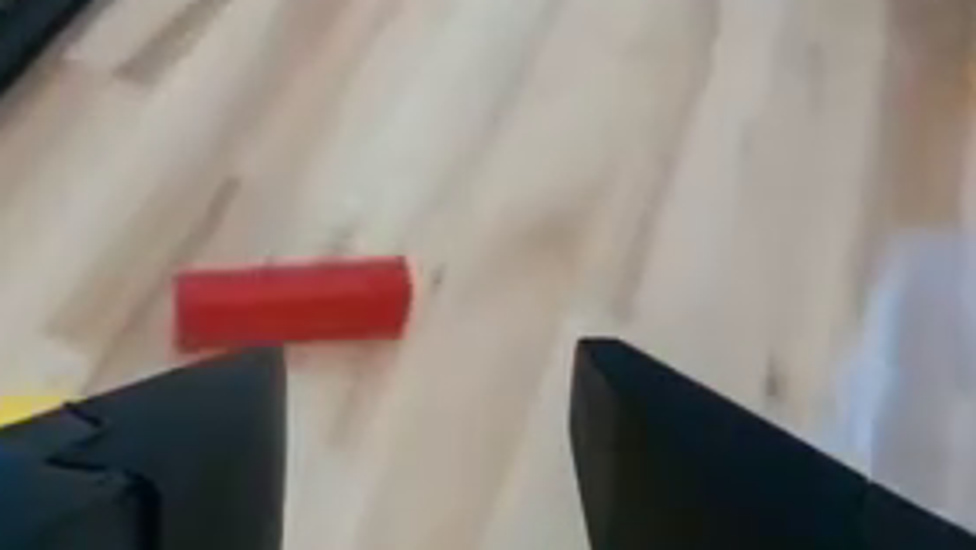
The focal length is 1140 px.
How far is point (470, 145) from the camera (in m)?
0.442
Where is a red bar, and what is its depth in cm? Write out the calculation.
Position in the image: (260, 306)
Edge pixels: (178, 311), (412, 296)
Size in the image = sqrt((412 - 178)^2 + (311 - 296)^2) = 234 px
Actual size: about 7.5 cm
Depth = focal length * actual size / size in the image = 1140 * 7.5 / 234 = 36.5 cm
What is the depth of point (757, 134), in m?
0.462
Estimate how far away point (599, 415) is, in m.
0.095
